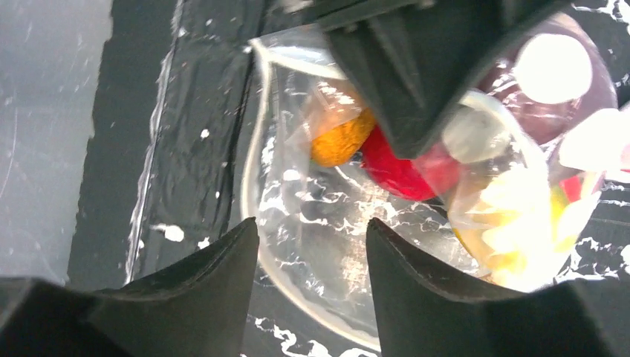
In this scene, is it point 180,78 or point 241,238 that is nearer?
point 241,238

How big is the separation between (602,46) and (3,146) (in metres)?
0.501

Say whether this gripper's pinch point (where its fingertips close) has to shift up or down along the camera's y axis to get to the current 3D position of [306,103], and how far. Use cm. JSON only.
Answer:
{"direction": "up", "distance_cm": 5.9}

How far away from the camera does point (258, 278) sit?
281 millimetres

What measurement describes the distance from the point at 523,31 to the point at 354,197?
0.192 meters

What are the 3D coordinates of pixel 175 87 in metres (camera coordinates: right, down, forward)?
(-0.116, -0.078, 0.265)

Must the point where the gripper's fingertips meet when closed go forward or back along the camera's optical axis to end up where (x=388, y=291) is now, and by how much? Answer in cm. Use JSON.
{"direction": "back", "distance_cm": 4.5}

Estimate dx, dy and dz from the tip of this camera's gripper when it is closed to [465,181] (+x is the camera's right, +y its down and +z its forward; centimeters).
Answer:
(7.6, -1.9, 0.9)

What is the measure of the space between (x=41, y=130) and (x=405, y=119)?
300 mm

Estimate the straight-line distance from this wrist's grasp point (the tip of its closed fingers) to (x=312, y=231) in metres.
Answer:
0.128

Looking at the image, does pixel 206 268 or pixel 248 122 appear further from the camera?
pixel 248 122

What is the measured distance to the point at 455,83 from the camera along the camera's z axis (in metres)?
0.118

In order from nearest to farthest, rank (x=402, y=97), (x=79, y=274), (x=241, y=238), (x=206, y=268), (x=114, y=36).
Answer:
(x=206, y=268) < (x=241, y=238) < (x=402, y=97) < (x=114, y=36) < (x=79, y=274)

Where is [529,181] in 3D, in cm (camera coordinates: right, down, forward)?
(9.2, 0.0, 13.8)

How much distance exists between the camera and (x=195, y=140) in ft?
0.889

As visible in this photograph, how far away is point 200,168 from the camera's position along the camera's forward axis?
0.274 m

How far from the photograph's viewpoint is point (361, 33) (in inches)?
4.88

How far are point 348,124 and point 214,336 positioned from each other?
136 millimetres

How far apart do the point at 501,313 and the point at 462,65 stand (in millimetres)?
93

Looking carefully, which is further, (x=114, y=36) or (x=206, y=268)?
(x=114, y=36)

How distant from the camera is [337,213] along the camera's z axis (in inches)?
10.73

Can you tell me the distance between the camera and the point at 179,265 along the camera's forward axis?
8.9 cm

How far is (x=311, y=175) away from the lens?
0.270 metres

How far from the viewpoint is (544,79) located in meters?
0.130

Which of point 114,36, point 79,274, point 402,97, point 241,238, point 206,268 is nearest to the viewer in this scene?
point 206,268

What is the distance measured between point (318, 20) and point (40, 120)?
27.8 centimetres

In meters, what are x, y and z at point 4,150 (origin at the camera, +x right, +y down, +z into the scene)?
(-0.266, -0.027, 0.272)
